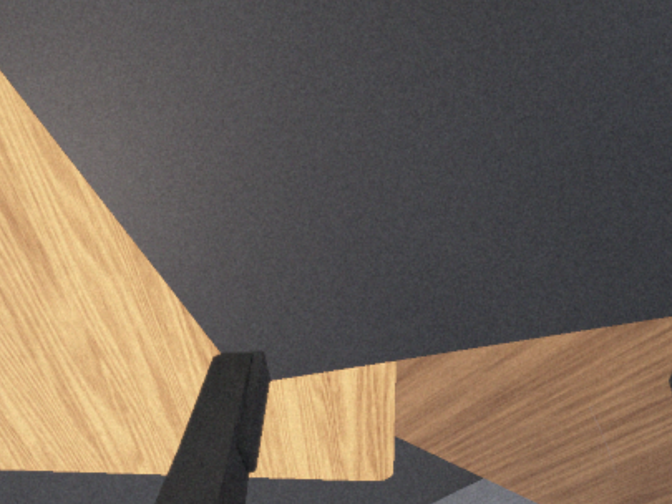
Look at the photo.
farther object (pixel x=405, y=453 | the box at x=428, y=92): pixel x=405, y=453
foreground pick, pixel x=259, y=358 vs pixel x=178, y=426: pixel x=259, y=358
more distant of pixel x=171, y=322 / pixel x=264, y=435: pixel x=264, y=435
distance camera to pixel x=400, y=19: 16 centimeters
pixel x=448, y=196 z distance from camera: 19 centimeters
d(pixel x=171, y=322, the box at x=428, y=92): 18 centimeters
